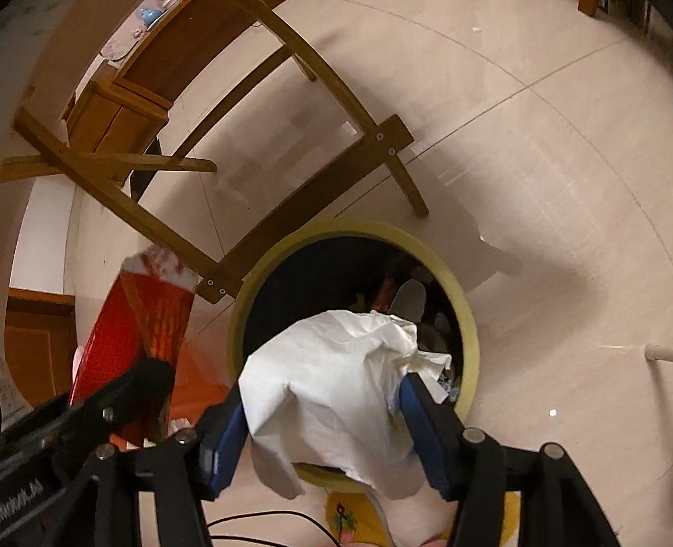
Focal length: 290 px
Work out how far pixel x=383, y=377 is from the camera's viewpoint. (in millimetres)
108
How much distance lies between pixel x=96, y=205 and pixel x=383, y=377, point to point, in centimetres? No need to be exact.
224
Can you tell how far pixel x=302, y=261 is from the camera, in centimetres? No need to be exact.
29
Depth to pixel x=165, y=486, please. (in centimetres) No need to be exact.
5
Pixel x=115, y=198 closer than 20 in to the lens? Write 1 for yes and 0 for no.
1
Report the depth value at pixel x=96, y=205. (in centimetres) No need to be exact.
149
